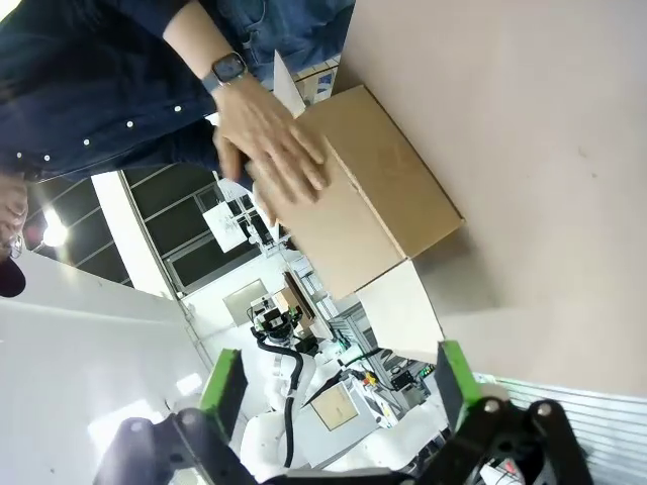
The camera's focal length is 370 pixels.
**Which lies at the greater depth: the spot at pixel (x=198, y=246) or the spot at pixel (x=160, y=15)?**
the spot at pixel (x=198, y=246)

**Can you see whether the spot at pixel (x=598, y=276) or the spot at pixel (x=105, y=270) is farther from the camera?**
the spot at pixel (x=105, y=270)

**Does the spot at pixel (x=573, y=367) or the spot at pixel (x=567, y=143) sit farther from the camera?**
the spot at pixel (x=573, y=367)

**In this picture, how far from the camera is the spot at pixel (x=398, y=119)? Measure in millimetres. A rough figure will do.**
478 mm

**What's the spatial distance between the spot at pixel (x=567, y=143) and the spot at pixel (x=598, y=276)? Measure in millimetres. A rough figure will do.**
137 mm

